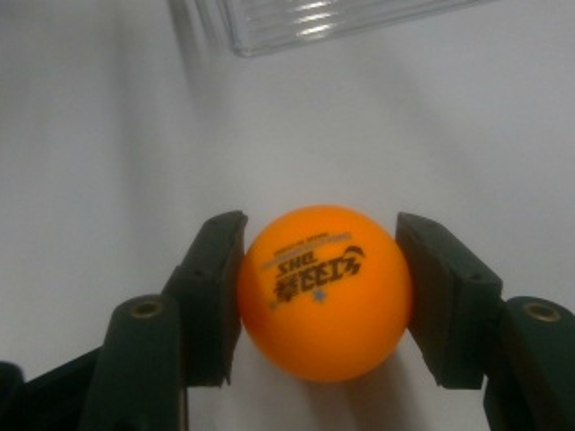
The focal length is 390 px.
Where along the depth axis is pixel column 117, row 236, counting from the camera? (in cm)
14.2 centimeters

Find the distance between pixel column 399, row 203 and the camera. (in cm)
14.4 centimeters

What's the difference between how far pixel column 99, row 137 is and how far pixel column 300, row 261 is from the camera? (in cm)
10.3 centimeters

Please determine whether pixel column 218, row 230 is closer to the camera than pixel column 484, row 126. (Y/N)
Y

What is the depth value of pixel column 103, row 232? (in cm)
14.3 centimeters

